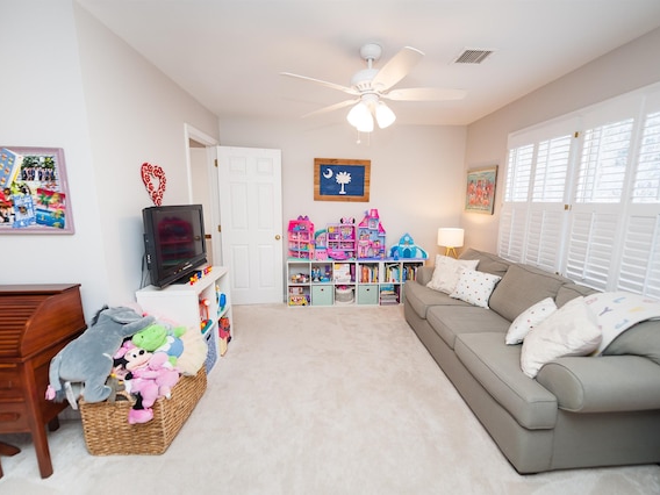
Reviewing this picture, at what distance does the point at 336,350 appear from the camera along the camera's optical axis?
9.01 ft

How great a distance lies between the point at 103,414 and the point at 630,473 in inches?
114

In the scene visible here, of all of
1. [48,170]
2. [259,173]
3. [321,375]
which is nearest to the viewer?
[48,170]

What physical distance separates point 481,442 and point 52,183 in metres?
3.00

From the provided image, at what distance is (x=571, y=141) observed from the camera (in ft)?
7.37

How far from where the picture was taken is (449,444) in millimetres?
1665

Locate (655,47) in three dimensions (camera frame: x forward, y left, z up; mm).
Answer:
(1680, -2045, 1254)

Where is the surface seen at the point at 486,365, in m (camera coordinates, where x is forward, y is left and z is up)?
(1.71, -0.97, -0.73)

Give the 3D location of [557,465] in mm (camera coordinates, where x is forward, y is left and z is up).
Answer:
(1450, -1212, -1160)

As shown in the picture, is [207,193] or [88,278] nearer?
[88,278]

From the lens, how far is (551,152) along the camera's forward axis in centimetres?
245

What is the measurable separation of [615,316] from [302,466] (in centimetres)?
197

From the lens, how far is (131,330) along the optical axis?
1.80 m

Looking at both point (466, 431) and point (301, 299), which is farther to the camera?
point (301, 299)

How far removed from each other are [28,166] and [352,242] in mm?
3081

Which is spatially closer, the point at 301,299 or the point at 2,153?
the point at 2,153

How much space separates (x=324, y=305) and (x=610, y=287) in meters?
2.91

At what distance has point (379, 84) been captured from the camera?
1.77 m

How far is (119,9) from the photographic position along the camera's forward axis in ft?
5.53

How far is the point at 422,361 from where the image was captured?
8.30 ft

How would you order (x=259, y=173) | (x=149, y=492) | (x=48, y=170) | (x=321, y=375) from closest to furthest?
(x=149, y=492) → (x=48, y=170) → (x=321, y=375) → (x=259, y=173)

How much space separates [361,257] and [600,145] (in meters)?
2.61

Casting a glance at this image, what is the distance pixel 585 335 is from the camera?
1483mm
